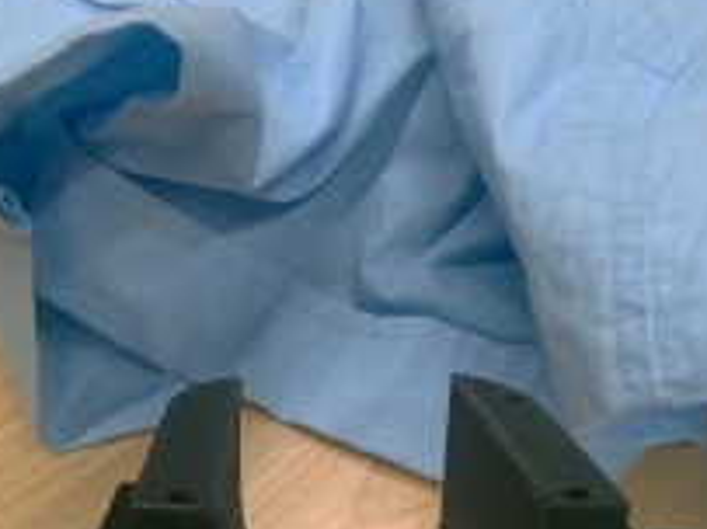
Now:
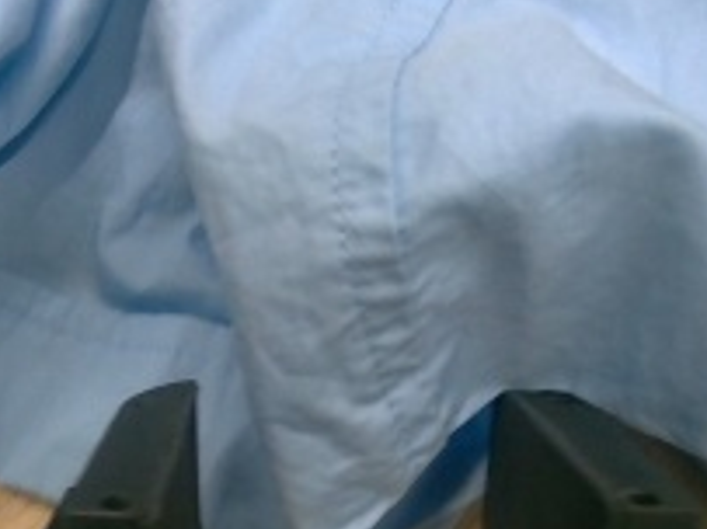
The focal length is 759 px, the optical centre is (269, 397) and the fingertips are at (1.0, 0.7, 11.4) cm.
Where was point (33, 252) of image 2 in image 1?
[311, 268]
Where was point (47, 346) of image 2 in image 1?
[319, 332]
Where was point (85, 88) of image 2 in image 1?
[359, 161]
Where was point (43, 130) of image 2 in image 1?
[327, 187]
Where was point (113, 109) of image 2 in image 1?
[375, 177]
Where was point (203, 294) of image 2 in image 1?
[439, 304]
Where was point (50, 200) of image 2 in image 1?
[327, 234]
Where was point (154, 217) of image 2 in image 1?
[401, 251]
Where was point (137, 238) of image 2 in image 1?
[388, 264]
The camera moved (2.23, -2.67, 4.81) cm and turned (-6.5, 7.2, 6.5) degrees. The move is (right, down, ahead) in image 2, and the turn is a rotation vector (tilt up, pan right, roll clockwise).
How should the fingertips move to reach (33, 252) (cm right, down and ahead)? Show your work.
Same point in image 1: (311, 268)
Lens distortion: small
Without the rotation = (311, 268) rotated by (6.5, -7.2, -6.5) degrees = (195, 178)
Parallax in x = 195 - 33 = 162 px
Pixels from centre = 195 - 269 = -74 px
Depth = (focal length × move right - pixels from centre × move ahead) / parallax = (759 × 2.23 - (-74) × 4.81) / 162 = (1692.57 - (-355.94)) / 162 = 2048.51 / 162 = 12.6 cm
Right of the camera = (x - centre x) × depth / focal length = (33 - 269) × 12.6 / 759 = -3.9 cm
Down from the camera = (y - centre y) × depth / focal length = (252 - 397) × 12.6 / 759 = -2.4 cm
From the fingertips = (right, down, depth) - fingertips = (-3.9, -2.4, 12.6) - (1.0, 0.7, 11.4) = (-4.9, -3.1, 1.2) cm
If I closed now, would that point be between the fingertips? no
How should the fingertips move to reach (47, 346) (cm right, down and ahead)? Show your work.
Same point in image 1: (319, 332)
Lens distortion: small
Without the rotation = (319, 332) rotated by (6.5, -7.2, -6.5) degrees = (211, 244)
Parallax in x = 211 - 47 = 164 px
Pixels from centre = 211 - 269 = -58 px
Depth = (focal length × move right - pixels from centre × move ahead) / parallax = (759 × 2.23 - (-58) × 4.81) / 164 = (1692.57 - (-278.98)) / 164 = 1971.55 / 164 = 12.0 cm
Right of the camera = (x - centre x) × depth / focal length = (47 - 269) × 12.0 / 759 = -3.5 cm
Down from the camera = (y - centre y) × depth / focal length = (346 - 397) × 12.0 / 759 = -0.8 cm
From the fingertips = (right, down, depth) - fingertips = (-3.5, -0.8, 12.0) - (1.0, 0.7, 11.4) = (-4.5, -1.5, 0.6) cm
If I closed now, would that point be between the fingertips? maybe
